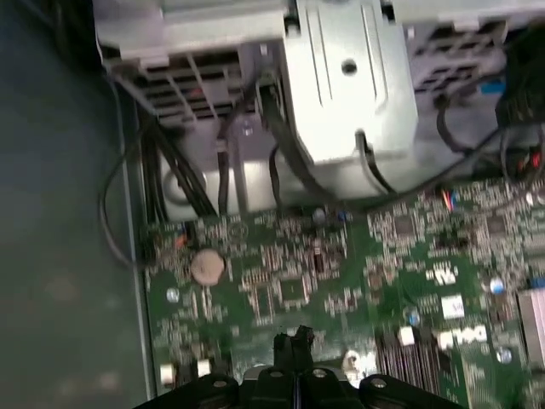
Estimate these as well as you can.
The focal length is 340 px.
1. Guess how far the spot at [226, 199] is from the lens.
Around 22.6 cm.
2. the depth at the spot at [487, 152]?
Roughly 21.1 cm from the viewpoint.
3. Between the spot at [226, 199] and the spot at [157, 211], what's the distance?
Around 4.7 cm.
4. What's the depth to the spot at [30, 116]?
Looks like 12.4 cm.
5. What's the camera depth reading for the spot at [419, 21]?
Around 13.8 cm.
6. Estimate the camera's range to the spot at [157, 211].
It's about 22.3 cm away.
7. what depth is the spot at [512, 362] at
That's 20.5 cm.
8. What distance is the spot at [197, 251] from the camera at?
Close to 20.7 cm.
